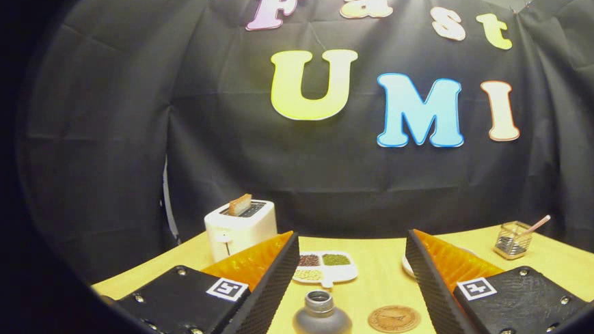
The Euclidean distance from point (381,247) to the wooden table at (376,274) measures 13cm.
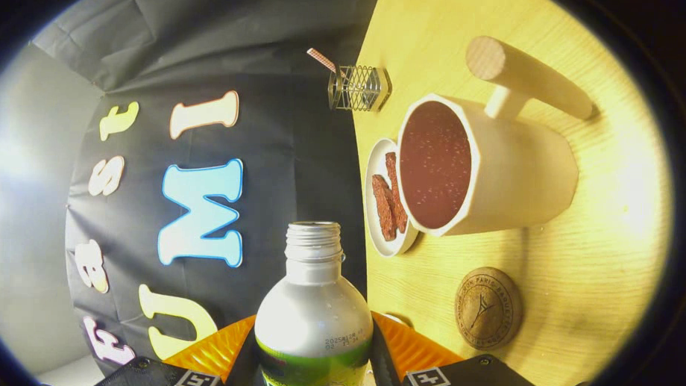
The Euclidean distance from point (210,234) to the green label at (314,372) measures 61cm.
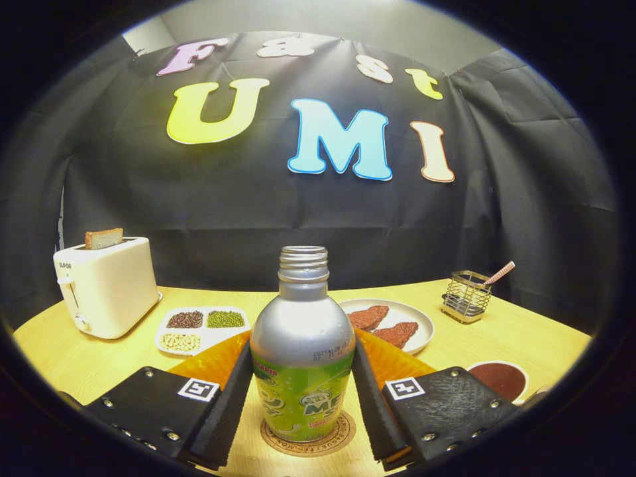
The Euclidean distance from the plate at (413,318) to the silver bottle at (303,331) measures 36cm.
